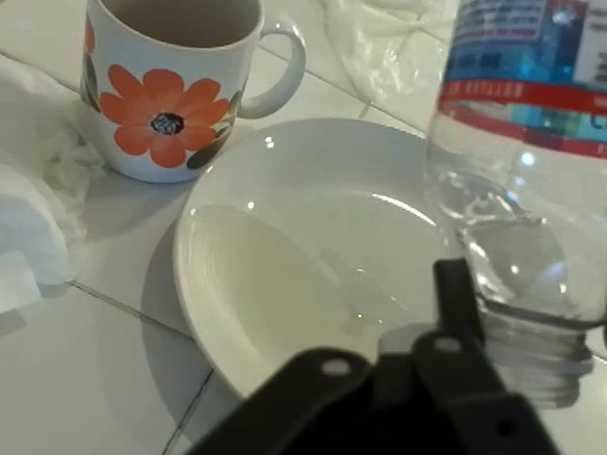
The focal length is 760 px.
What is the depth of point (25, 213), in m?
0.336
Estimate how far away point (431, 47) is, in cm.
59.0
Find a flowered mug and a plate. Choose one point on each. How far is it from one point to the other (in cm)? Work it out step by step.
Flowered mug: at (174, 26), depth ~ 40.4 cm
Plate: at (308, 237), depth ~ 42.9 cm
Offset across the image ~ 13.2 cm
Depth offset = 42.9 - 40.4 = 2.5 cm
Total distance = sqrt(offset across the image**2 + depth offset**2) = sqrt(13.2**2 + 2.5**2) = 13.4 cm
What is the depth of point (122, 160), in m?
0.396
